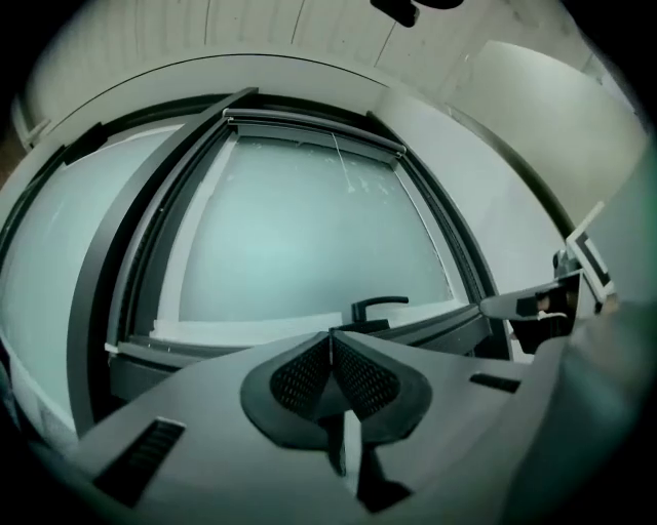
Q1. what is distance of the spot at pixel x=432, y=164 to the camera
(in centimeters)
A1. 56.6cm

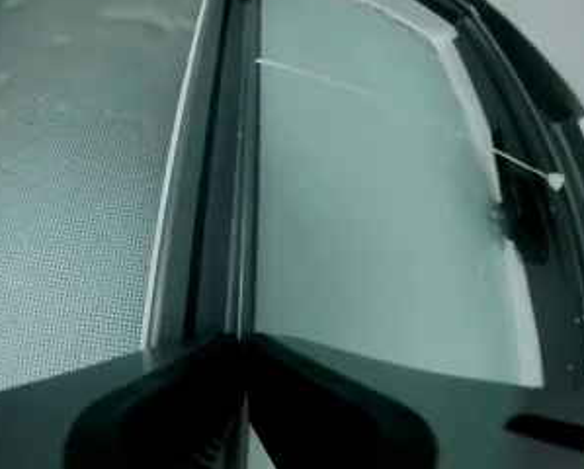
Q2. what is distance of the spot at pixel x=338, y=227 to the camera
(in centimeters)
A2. 22.1cm

